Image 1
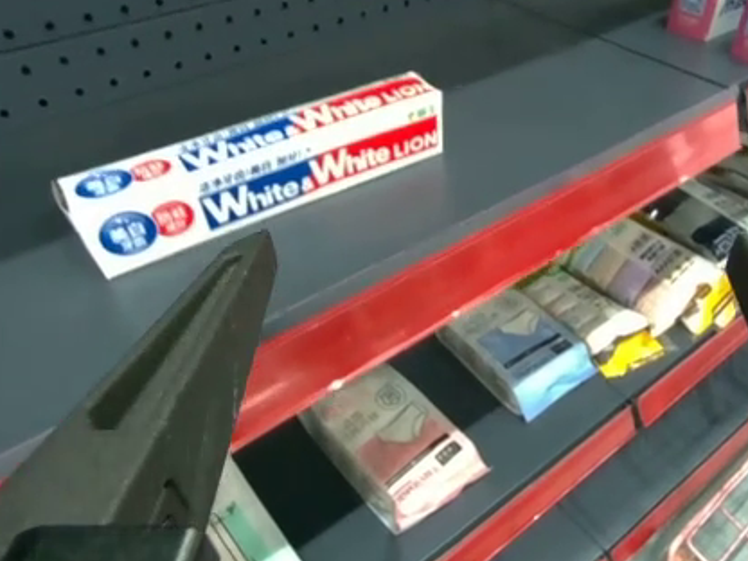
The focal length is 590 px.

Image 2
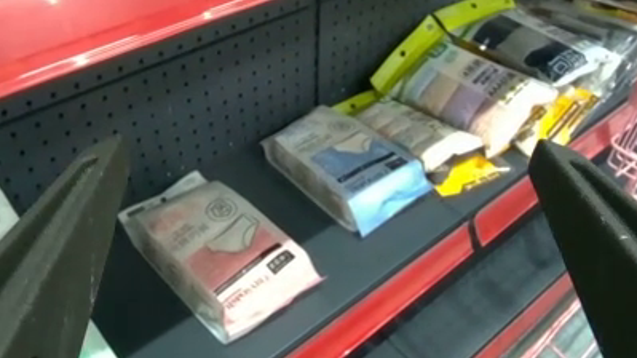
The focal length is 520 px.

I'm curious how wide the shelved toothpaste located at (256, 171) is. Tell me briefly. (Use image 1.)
Looks like 5.1 cm.
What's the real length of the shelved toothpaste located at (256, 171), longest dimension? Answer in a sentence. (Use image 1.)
It measures roughly 19.8 cm.
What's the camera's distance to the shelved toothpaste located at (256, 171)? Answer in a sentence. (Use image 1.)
I'd estimate 29.8 cm.
